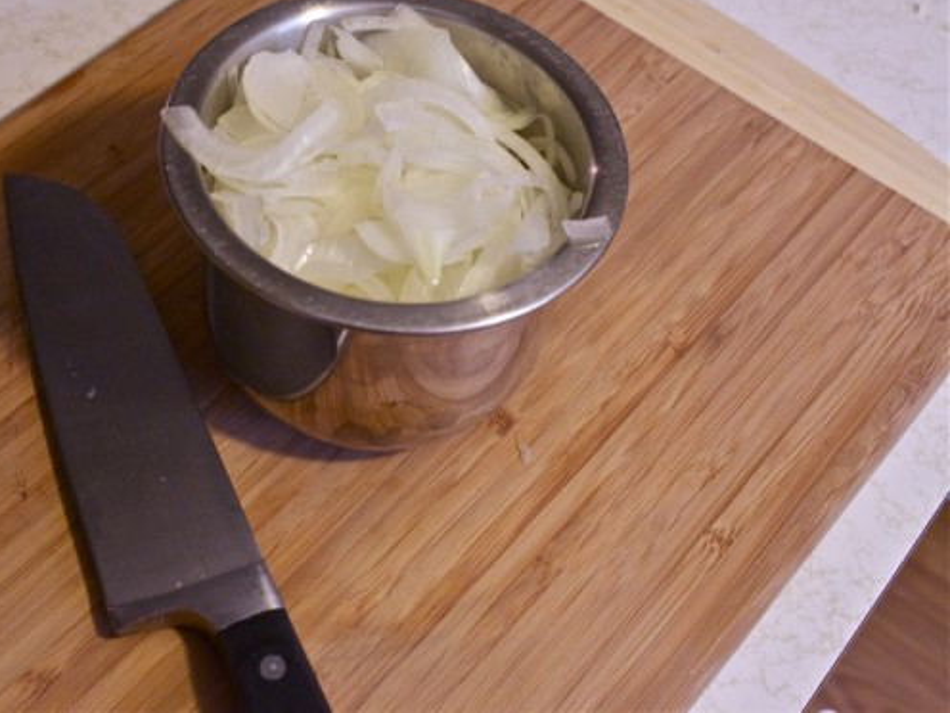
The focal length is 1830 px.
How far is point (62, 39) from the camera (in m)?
0.717
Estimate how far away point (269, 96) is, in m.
0.570
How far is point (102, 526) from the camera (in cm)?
55.7
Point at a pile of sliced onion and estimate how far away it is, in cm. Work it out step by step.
Location: (382, 163)
Opposite edges: (167, 110), (577, 213)
Size in pixels = √((577 - 167)² + (213 - 110)²) = 423 px
Physical size ≈ 13.0 cm
Depth = focal length × physical size / size in pixels = 1830 × 13.0 / 423 = 56.2 cm
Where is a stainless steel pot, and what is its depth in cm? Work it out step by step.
Location: (391, 340)
Opposite edges: (311, 432), (495, 10)
Size in pixels = √((495 - 311)² + (432 - 10)²) = 460 px
Physical size ≈ 14.0 cm
Depth = focal length × physical size / size in pixels = 1830 × 14.0 / 460 = 55.7 cm
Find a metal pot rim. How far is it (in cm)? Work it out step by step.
Location: (378, 311)
Opposite edges: (159, 146), (627, 188)
Size in pixels = √((627 - 159)² + (188 - 146)²) = 470 px
Physical size ≈ 13.8 cm
Depth = focal length × physical size / size in pixels = 1830 × 13.8 / 470 = 53.7 cm
